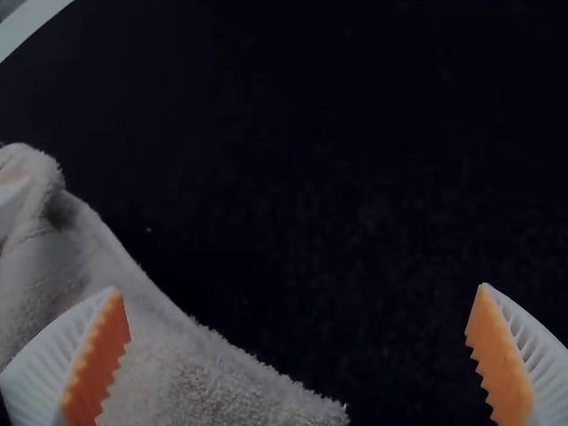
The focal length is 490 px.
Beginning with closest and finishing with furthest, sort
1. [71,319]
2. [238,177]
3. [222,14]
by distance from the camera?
[71,319] < [238,177] < [222,14]

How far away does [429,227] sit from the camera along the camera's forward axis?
0.189m

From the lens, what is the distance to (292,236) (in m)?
0.200

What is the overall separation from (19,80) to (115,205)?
21.8 cm

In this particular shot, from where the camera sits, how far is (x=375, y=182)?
207mm

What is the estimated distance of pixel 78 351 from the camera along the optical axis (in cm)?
9.8

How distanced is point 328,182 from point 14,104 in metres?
0.273

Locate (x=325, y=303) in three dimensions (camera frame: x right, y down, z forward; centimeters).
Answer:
(1.3, 3.0, 18.1)

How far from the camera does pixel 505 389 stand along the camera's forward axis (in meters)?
0.096

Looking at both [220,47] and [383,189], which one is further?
[220,47]

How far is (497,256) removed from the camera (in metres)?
0.175

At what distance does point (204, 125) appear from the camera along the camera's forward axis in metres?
0.248

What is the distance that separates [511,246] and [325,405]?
0.309 ft

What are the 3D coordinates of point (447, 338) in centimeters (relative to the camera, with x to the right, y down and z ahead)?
(5.6, 4.1, 16.3)

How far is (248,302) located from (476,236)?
0.305 ft

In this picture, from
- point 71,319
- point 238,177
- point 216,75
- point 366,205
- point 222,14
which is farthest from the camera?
point 222,14

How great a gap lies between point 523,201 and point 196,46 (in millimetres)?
220

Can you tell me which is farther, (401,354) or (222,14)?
(222,14)

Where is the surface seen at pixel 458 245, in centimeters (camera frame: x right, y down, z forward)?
(6.6, 0.9, 18.2)

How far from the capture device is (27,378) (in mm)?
84

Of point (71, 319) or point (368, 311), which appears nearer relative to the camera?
point (71, 319)

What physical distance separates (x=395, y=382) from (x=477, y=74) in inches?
6.50

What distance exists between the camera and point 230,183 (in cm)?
22.3
